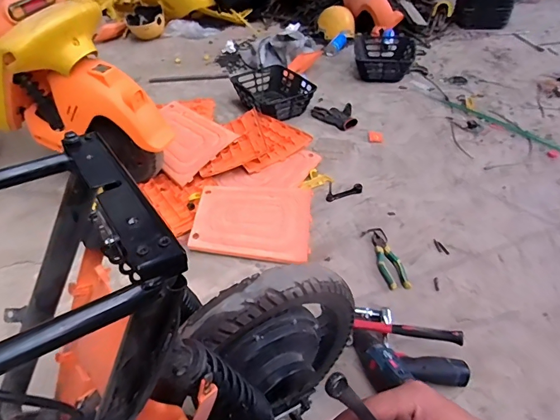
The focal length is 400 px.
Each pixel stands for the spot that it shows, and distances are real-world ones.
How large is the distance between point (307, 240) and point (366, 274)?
0.17 m

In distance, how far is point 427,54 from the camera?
2.12 m

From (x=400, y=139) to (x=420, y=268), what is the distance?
0.64 meters

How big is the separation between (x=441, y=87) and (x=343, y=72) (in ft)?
1.45

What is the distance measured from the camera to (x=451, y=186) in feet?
4.26

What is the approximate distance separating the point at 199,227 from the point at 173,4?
5.921 ft

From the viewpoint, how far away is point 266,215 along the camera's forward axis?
44.49 inches

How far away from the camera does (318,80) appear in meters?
1.86

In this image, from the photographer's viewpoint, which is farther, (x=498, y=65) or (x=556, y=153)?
(x=498, y=65)

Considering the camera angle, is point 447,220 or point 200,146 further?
point 200,146

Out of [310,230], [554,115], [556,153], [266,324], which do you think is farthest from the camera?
[554,115]

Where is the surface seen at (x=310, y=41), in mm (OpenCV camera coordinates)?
(156, -866, 2071)

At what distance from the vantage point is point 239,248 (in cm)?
106.1

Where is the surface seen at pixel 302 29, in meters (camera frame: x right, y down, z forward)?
(0.128, -1.054, 2.348)

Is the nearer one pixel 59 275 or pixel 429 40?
pixel 59 275

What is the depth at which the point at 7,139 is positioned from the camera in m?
1.39

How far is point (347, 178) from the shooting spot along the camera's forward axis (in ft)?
4.33

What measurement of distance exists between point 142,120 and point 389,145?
0.87 m

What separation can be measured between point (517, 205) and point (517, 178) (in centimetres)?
14.7

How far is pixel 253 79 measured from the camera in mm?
1719

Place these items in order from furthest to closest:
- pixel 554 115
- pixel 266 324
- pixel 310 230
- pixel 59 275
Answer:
pixel 554 115, pixel 310 230, pixel 266 324, pixel 59 275

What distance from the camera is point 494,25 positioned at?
7.659 ft

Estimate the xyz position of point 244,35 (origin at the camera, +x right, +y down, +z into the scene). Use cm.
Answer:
(-21.1, -101.9, 233.3)
